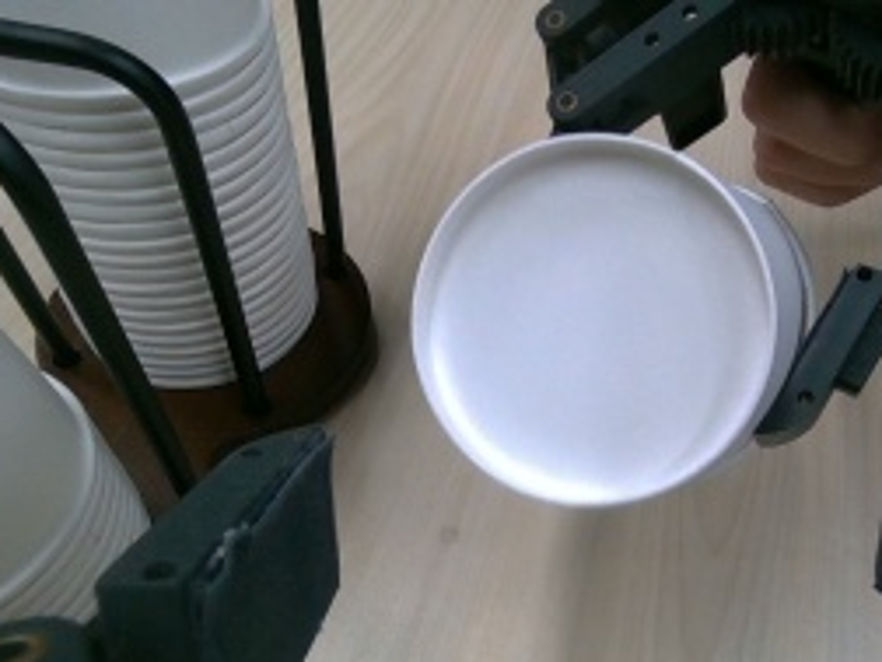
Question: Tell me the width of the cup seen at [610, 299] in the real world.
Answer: It measures about 55 mm.

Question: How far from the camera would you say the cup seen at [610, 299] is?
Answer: 111 mm from the camera.

